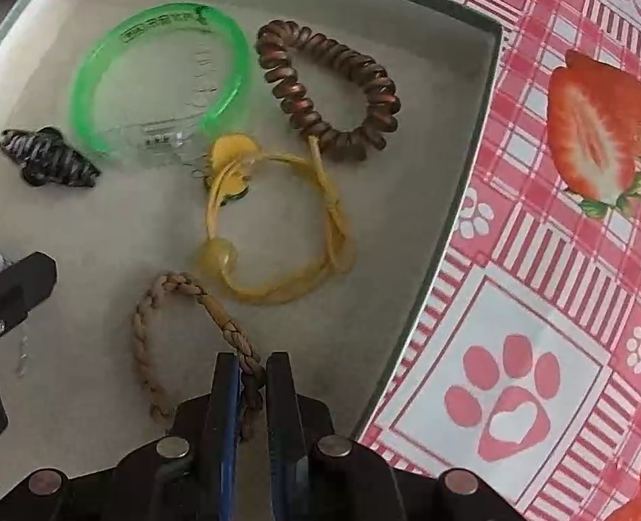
Could you estimate how far the spot at (496,276) is from the camera, in inches? No need to be exact. Leave out the unit. 5
What's the range from the camera to the spot at (7,175), in inches? No need to be exact. Leave out the unit. 6
What distance separates the spot at (402,188) from the camera, in inches? No need to be exact. Leave out the unit. 5
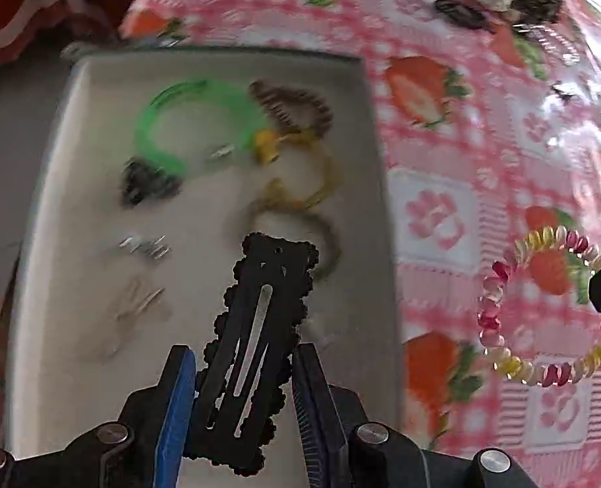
Could you estimate how far the spot at (294,255) is from the camera, in inches? No need to be exact. Leave out the unit. 5
What's the range from the camera to the spot at (435,74), in inches? No need to be exact. Leave out the unit. 13
What distance separates the spot at (445,299) from the camera, in inches? No need to be exact. Leave out the unit. 10
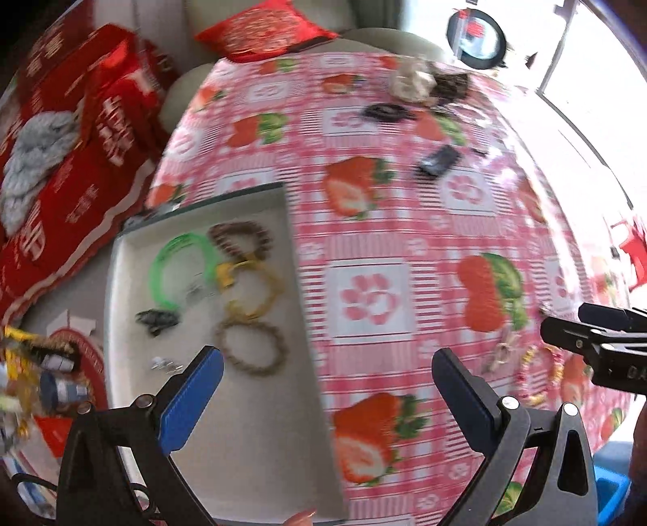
Could you estimate how far the spot at (133,248) is from the camera, in inches? No need to be exact. Leave out the unit. 9
What's the range from the camera to the spot at (400,134), in inches? No need to be exact. Leave out the unit. 11
What distance separates the spot at (338,452) from the camera, in inches? No need to be exact. Leave out the unit. 7
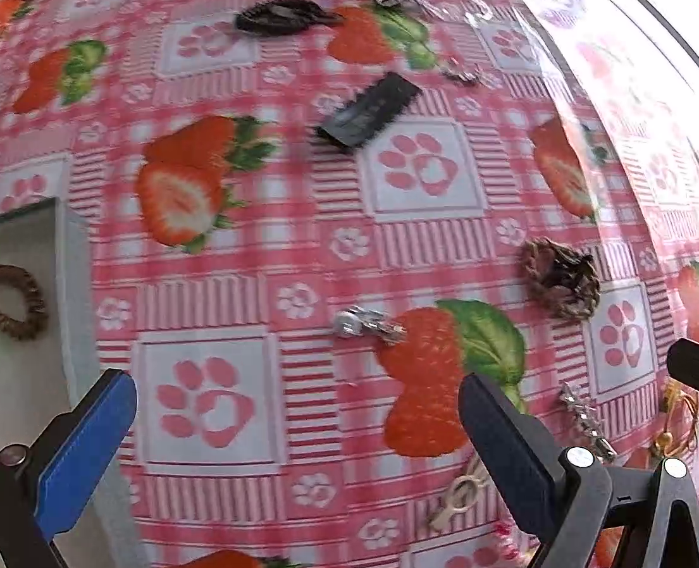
Could you estimate how far the spot at (156,378) is from the camera, in inches? No need to be exact. Leave out the unit. 7
What's the range from the camera to the spot at (474,551), in inches? No need to be exact. Leave out the unit. 7
What distance separates the spot at (207,257) from the camera, in inches? No need to be exact. Leave out the unit. 7
